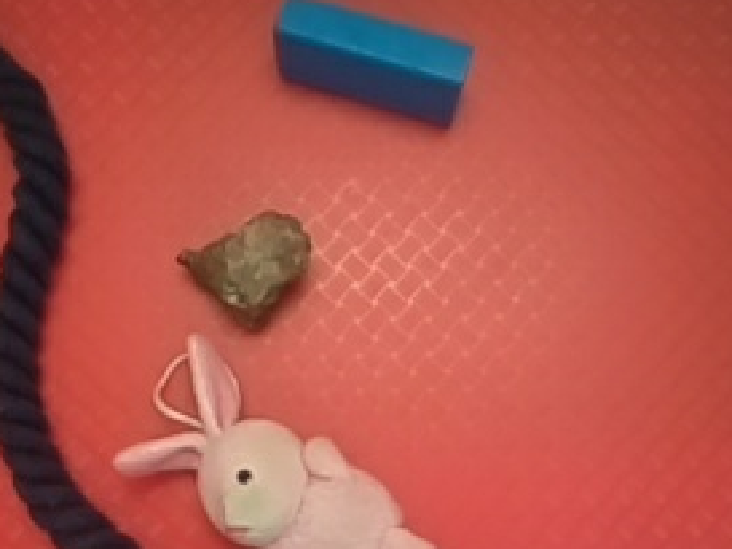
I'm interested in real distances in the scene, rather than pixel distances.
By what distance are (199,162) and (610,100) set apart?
0.141 meters

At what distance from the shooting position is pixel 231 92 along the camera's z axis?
1.016ft

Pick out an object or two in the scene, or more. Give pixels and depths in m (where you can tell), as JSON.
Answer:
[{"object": "blue rope", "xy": [25, 290]}, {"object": "pink bunny", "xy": [293, 520], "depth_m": 0.253}]

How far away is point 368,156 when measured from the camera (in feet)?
1.003

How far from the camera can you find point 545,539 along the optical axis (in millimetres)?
278

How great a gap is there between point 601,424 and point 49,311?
7.30 inches

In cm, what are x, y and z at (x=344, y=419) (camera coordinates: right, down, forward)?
(-0.7, 4.6, 28.6)

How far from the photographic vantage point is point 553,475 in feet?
0.928

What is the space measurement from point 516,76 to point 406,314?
0.298ft

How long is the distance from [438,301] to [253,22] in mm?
114

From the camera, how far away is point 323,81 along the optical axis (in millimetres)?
305

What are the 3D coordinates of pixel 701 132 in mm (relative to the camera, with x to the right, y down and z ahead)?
(115, -49, 310)

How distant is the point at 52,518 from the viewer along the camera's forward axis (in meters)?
0.269

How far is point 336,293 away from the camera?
0.968ft

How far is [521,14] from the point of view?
318 mm
